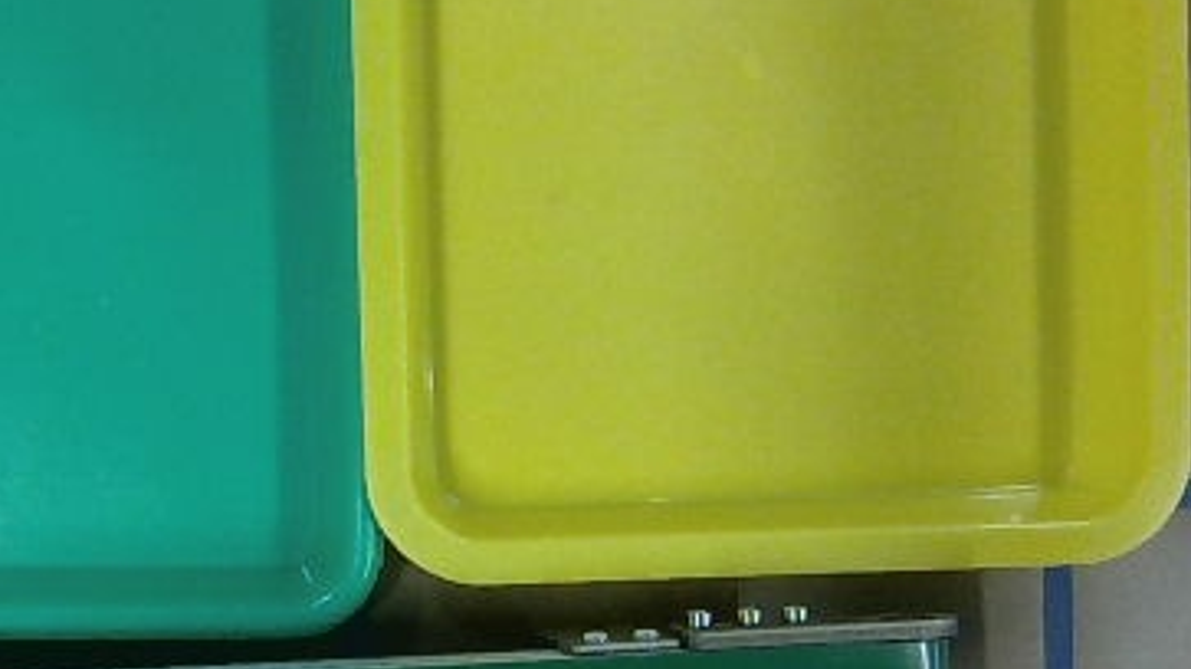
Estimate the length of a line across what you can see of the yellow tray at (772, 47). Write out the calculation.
Actual size ~ 26.3 cm
Edges: (363, 161), (1186, 143)
Size in the image = sqrt((1186 - 363)**2 + (161 - 143)**2) = 823 px
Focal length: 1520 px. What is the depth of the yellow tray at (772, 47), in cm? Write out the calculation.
Distance from the camera = focal length * actual size / size in the image = 1520 * 26.3 / 823 = 48.6 cm
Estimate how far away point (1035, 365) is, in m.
0.512
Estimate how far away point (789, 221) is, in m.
0.507
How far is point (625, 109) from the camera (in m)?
0.502
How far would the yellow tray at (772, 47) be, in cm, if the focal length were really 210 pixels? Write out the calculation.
Distance from the camera = focal length * actual size / size in the image = 210 * 26.3 / 823 = 6.7 cm
